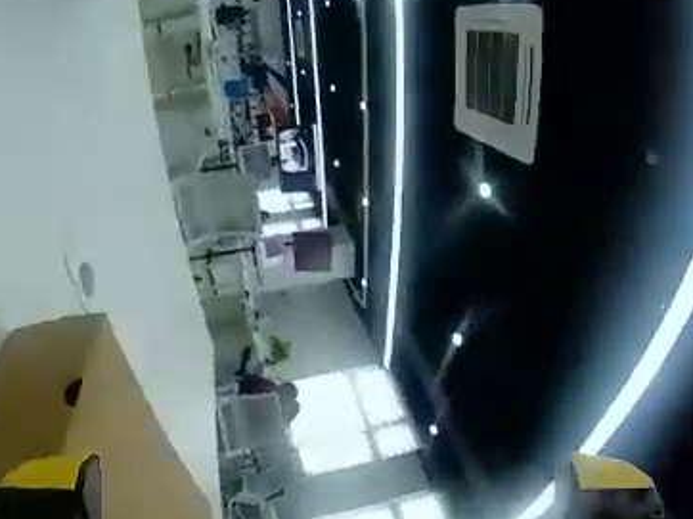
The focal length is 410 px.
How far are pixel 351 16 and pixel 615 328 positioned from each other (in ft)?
16.045

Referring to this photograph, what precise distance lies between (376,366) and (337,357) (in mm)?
511

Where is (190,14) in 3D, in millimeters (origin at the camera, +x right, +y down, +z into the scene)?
(-1112, -1841, 2432)

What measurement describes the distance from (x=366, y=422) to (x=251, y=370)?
5.454 ft

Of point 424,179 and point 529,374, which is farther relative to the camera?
point 424,179

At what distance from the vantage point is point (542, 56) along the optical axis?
5.975 ft

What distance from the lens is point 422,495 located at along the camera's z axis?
13.260 feet

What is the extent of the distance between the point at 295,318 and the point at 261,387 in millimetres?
2026

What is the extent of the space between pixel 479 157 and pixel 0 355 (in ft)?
10.053

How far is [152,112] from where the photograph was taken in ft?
2.668

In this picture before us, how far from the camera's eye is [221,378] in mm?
3882

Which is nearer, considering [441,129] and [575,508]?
[575,508]

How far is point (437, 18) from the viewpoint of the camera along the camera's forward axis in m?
2.820

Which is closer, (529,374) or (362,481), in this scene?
(529,374)

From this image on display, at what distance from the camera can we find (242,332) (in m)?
4.339

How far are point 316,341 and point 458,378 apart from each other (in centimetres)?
204.1

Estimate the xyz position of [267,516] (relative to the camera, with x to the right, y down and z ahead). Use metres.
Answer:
(-0.464, 1.552, 2.060)

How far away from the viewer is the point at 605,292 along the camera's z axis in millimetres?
1918

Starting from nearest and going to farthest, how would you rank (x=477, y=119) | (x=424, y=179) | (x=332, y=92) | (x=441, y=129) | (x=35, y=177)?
(x=35, y=177), (x=477, y=119), (x=441, y=129), (x=424, y=179), (x=332, y=92)

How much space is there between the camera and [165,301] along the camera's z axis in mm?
743

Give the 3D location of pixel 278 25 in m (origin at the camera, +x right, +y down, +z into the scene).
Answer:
(-0.857, -3.157, 4.731)

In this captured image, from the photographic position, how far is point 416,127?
146.02 inches

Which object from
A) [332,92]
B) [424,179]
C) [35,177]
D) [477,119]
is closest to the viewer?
[35,177]
